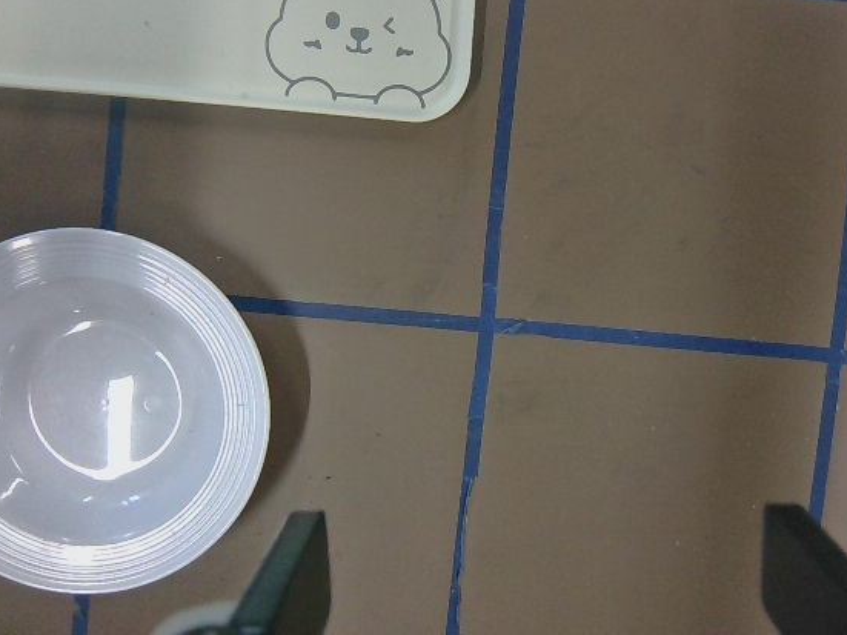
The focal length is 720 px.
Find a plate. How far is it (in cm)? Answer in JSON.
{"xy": [131, 411], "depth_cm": 45.7}
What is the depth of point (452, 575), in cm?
48.0
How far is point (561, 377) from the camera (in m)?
0.48
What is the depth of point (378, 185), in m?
0.46
